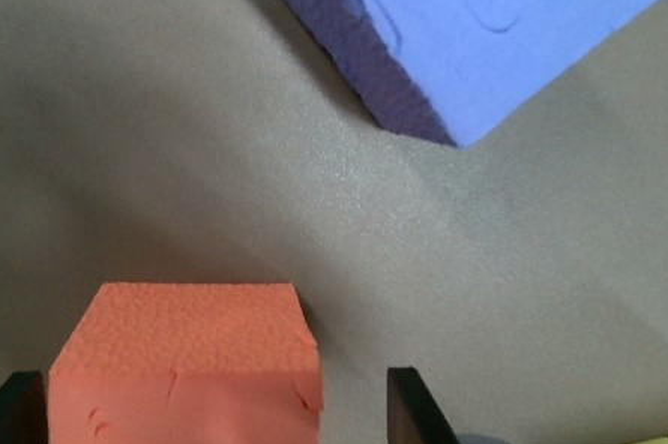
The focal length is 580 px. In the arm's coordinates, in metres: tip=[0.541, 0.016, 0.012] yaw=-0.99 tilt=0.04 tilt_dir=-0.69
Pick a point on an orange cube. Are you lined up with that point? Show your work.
Orange cube: at (186, 384)
Spot straight below the gripper: (217, 377)
Error right in the image ≈ -0.005 m
Error up in the image ≈ 0.019 m
Image right, in the arm's axes = (cos(yaw), sin(yaw)) = (cos(-0.99), sin(-0.99)) = (0.549, -0.836)
Image up, in the arm's axes = (-sin(yaw), cos(yaw)) = (0.836, 0.549)
Move = error right × image right + error up × image up = -0.005 × (0.549, -0.836) + 0.019 × (0.836, 0.549) = (0.013, 0.015) m
Target = tip + move = (0.541, 0.016) + (0.013, 0.015) = (0.554, 0.031) m
Distance to move = √(0.013² + 0.015²) = 0.01985 m
Lined up (within 0.02 m)? 0.01985 < 0.02, so yes
